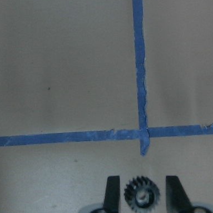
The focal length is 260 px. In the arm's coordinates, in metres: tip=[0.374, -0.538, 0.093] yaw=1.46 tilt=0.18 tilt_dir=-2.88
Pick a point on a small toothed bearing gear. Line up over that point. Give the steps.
Small toothed bearing gear: at (142, 194)
Where the gripper would land: (142, 192)
Error right in the image ≈ 0.000 m
Error up in the image ≈ 0.000 m
Image right, in the arm's axes = (cos(yaw), sin(yaw)) = (cos(1.46), sin(1.46)) = (0.111, 0.994)
Image up, in the arm's axes = (-sin(yaw), cos(yaw)) = (-0.994, 0.111)
Move = error right × image right + error up × image up = 0.000 × (0.111, 0.994) + 0.000 × (-0.994, 0.111) = (0.000, 0.000) m
Target = tip + move = (0.374, -0.538) + (0.000, 0.000) = (0.374, -0.538) m
Length of the move = √(0.000² + 0.000²) = 0.000 m
Lined up to begin with (within 0.02 m)? 0.000 < 0.02, so yes
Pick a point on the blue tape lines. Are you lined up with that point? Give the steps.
Blue tape lines: at (137, 48)
Where the gripper would land: (142, 192)
Error right in the image ≈ -0.002 m
Error up in the image ≈ 0.112 m
Image right, in the arm's axes = (cos(yaw), sin(yaw)) = (cos(1.46), sin(1.46)) = (0.111, 0.994)
Image up, in the arm's axes = (-sin(yaw), cos(yaw)) = (-0.994, 0.111)
Move = error right × image right + error up × image up = -0.002 × (0.111, 0.994) + 0.112 × (-0.994, 0.111) = (-0.112, 0.010) m
Target = tip + move = (0.374, -0.538) + (-0.112, 0.010) = (0.262, -0.528) m
Length of the move = √((-0.112)² + 0.010²) = 0.112 m
Lined up (within 0.02 m)? 0.112 ≥ 0.02, so no
